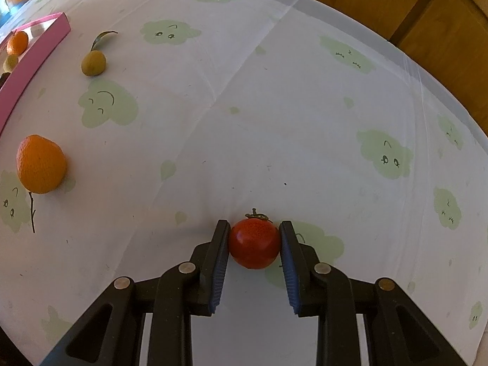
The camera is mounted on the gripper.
1. how wide the red tomato located at (254, 239) is (millimeters)?
28 mm
2. Judging from the image, how far is the red tomato located at (254, 239) from the yellowish fruit located at (93, 65) (millimeters)?
189 mm
